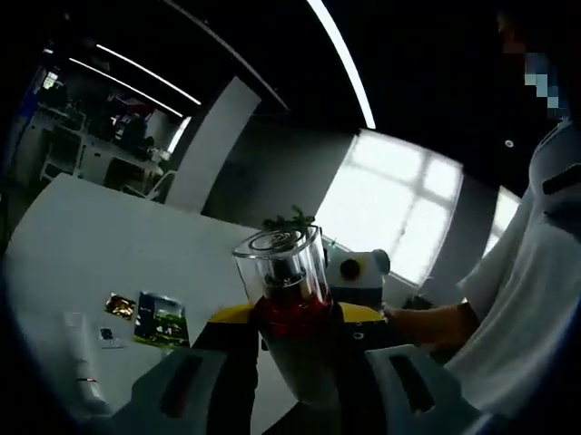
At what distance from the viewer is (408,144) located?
2.312 metres

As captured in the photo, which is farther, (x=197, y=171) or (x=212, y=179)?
(x=212, y=179)

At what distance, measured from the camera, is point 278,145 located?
10.819 feet

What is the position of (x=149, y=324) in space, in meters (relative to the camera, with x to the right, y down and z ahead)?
(-0.290, 0.215, 0.256)

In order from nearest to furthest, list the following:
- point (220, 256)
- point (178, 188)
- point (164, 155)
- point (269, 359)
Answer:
point (269, 359), point (220, 256), point (178, 188), point (164, 155)

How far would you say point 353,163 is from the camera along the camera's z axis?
8.743 feet

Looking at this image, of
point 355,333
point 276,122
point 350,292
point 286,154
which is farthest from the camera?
point 276,122

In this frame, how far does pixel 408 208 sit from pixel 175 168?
131.46 inches

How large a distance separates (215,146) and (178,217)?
7.150ft

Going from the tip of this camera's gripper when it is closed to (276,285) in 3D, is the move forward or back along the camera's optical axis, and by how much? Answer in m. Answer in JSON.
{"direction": "back", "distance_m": 0.030}

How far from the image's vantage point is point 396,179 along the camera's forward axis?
2336mm

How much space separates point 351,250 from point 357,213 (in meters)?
0.507

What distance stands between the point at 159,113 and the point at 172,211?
5084 mm

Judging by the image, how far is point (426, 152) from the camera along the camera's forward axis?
2168 mm

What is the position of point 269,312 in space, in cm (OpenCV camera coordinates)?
(-1.3, 5.1, 9.4)

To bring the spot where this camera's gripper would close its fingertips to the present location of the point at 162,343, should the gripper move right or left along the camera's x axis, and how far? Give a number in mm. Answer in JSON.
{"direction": "left", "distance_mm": 246}

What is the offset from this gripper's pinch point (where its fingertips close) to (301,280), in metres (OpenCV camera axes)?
(0.006, -0.018, -0.030)

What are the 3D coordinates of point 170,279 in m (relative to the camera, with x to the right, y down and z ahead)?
(-0.353, 0.176, 0.444)

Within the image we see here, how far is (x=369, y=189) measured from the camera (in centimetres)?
248.8

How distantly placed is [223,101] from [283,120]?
4.326 feet

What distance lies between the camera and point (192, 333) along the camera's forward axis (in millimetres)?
315

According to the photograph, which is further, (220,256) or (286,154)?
(286,154)

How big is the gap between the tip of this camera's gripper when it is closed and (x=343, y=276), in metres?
0.115

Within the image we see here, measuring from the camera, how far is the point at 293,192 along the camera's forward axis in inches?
117.23

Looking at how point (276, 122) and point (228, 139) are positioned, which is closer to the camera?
point (228, 139)

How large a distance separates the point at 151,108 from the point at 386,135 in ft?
18.699

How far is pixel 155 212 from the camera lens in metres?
0.806
